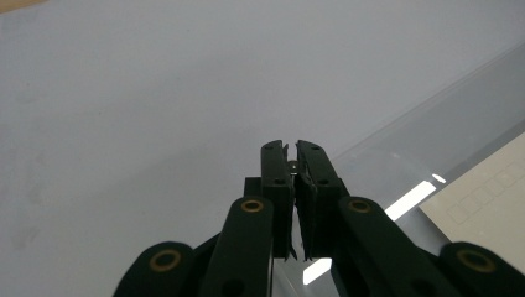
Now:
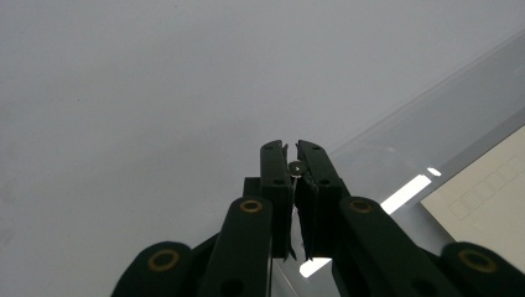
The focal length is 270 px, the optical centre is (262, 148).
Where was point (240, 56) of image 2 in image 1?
[246, 70]
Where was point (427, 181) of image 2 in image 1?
[432, 188]
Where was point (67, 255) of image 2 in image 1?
[81, 250]
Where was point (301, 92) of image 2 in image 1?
[303, 101]
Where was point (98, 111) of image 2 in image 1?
[116, 121]
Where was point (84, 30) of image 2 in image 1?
[107, 51]
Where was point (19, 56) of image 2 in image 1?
[51, 74]
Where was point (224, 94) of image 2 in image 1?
[230, 105]
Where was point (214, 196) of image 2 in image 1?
[219, 197]
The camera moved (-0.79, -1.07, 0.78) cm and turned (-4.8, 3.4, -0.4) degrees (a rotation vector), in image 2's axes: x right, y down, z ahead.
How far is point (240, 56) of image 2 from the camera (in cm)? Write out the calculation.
Match in image 1: (246, 70)
Lens distortion: small
With the camera's turn undone = (246, 70) rotated by (4.8, -3.4, 0.4) degrees = (230, 44)
Parallax in y = 44 − 56 = -12 px
Pixels from centre = 44 − 148 = -104 px
Depth = (focal length × move down − pixels from centre × move ahead) / parallax = (270 × (-1.07) − (-104) × 0.78) / (-12) = (-288.9 − (-81.12)) / (-12) = -207.78 / (-12) = 17.3 cm
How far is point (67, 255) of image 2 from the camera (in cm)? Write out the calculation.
Match in image 1: (81, 250)
Lens distortion: small
With the camera's turn undone = (81, 250) rotated by (4.8, -3.4, 0.4) degrees = (62, 227)
Parallax in y = 227 − 255 = -28 px
Pixels from centre = 227 − 148 = 79 px
Depth = (focal length × move down − pixels from centre × move ahead) / parallax = (270 × (-1.07) − 79 × 0.78) / (-28) = (-288.9 − 61.62) / (-28) = -350.52 / (-28) = 12.5 cm
